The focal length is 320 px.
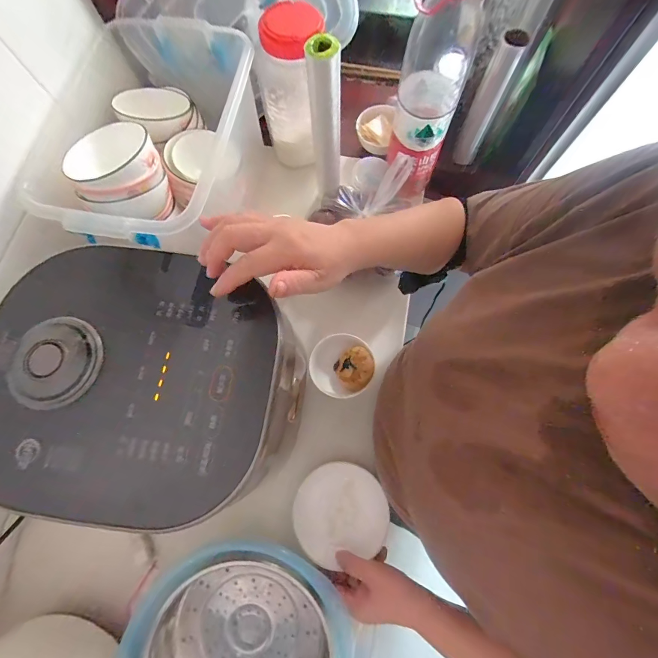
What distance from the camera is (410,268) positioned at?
39.3 cm

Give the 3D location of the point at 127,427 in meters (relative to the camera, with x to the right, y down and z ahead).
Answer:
(-0.175, 0.085, 0.278)

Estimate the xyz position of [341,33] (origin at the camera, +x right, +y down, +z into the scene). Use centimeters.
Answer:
(2.4, -55.3, 60.0)

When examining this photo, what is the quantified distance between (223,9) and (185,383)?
691 millimetres

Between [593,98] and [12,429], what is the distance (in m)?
0.911

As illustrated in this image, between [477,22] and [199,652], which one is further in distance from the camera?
[477,22]

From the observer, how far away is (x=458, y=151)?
60.4cm

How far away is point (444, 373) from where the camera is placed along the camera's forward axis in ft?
0.934

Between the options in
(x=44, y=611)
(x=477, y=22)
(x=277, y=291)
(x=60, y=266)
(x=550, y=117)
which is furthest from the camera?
(x=550, y=117)

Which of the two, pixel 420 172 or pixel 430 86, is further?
pixel 420 172

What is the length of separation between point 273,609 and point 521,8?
865mm

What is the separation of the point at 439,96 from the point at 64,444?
635 millimetres

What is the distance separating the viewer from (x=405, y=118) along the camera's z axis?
452 millimetres

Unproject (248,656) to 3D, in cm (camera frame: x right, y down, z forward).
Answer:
(-10.2, 41.4, 40.6)

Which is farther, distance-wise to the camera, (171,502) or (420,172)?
(420,172)

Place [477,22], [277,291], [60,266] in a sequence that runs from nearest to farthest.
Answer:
[277,291], [60,266], [477,22]

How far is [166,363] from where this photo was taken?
29.7cm

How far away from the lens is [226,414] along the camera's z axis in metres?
0.285

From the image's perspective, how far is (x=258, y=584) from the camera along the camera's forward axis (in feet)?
1.368

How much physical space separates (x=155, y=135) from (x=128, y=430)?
0.453m

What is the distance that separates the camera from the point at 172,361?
29.7 centimetres

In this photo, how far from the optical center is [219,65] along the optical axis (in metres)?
0.518

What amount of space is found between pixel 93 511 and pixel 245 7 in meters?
0.764
